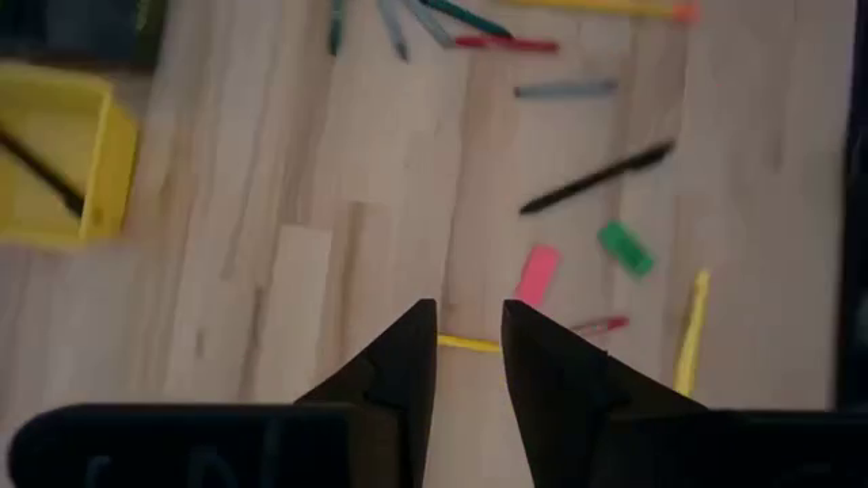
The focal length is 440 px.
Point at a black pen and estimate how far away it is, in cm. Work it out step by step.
Location: (640, 161)
Edges: (521, 213), (673, 146)
Size in the image = √((673 - 521)² + (213 - 146)²) = 166 px
Actual size ≈ 14.5 cm
Distance = focal length × actual size / size in the image = 440 × 14.5 / 166 = 38.4 cm
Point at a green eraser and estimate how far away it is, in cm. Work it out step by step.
Location: (619, 241)
Edges: (604, 226), (649, 270)
Size in the image = √((649 - 604)² + (270 - 226)²) = 63 px
Actual size ≈ 5.1 cm
Distance = focal length × actual size / size in the image = 440 × 5.1 / 63 = 35.6 cm
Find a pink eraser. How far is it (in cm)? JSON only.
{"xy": [540, 266], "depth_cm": 35.5}
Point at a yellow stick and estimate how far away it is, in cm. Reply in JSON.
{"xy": [685, 370], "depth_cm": 35.4}
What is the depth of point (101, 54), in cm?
34.1
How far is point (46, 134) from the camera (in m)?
0.338
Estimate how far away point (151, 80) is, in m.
0.348
